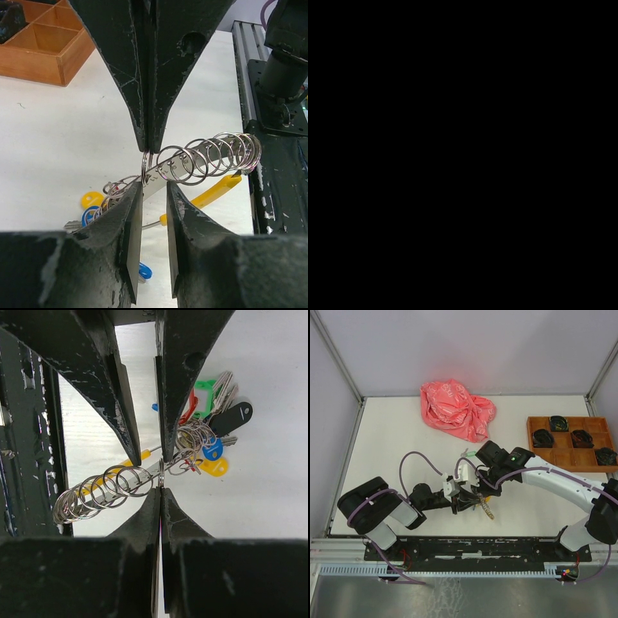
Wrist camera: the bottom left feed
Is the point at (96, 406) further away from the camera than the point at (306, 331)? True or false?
false
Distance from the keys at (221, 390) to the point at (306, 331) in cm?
8.8 cm
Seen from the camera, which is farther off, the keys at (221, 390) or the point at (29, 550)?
the keys at (221, 390)
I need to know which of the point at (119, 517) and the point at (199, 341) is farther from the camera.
the point at (119, 517)
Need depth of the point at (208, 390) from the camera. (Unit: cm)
23.5 cm
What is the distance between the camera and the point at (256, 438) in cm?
25.2 cm
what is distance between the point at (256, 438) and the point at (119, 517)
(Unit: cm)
17.7 cm
